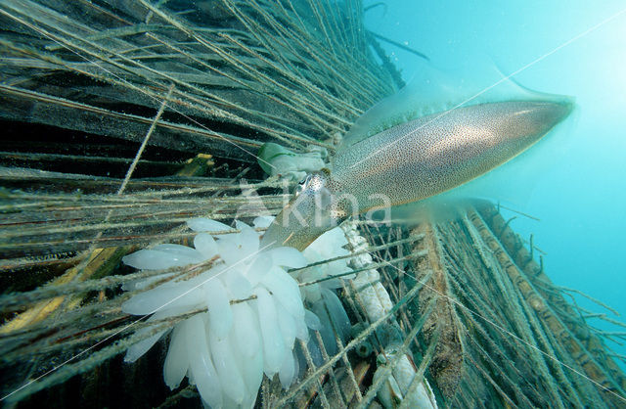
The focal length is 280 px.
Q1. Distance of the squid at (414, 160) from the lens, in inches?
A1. 10.8 inches.

